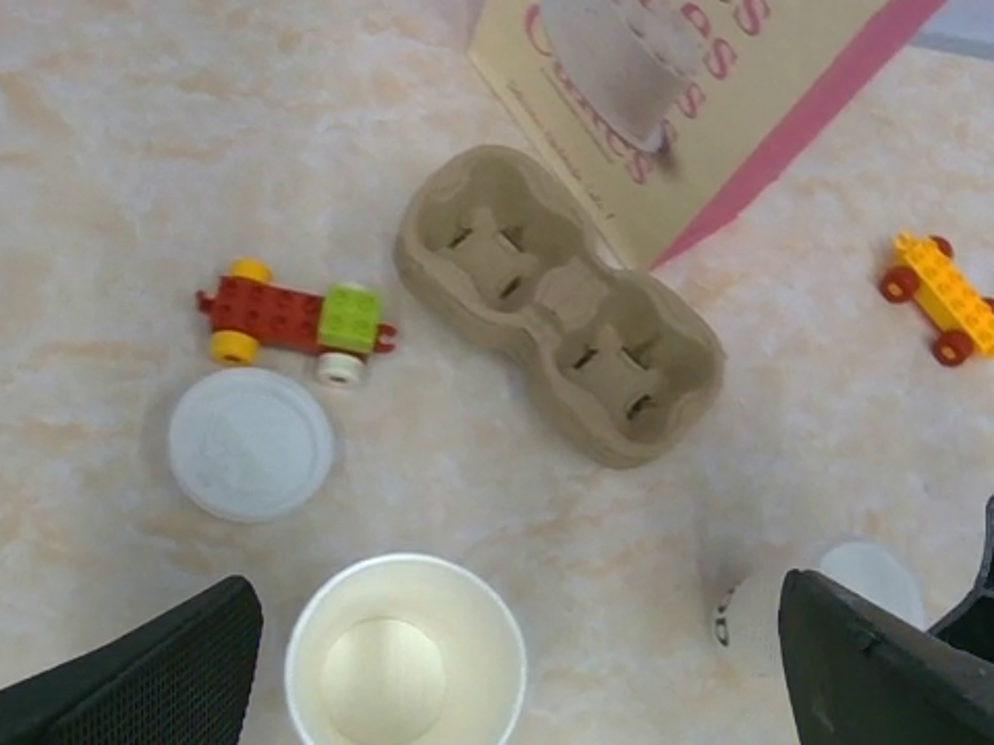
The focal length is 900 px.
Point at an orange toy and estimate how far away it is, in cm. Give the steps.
Location: (939, 295)
Edges: (892, 242), (993, 358)
Span in pixels = sqrt((993 - 892)^2 + (358 - 242)^2) = 154 px
True span ≈ 11.7 cm
Distance from the camera = focal length * true span / span in pixels = 900 * 11.7 / 154 = 68.4 cm
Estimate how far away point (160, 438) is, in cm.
53.2
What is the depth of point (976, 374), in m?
0.706
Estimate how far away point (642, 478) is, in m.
0.607
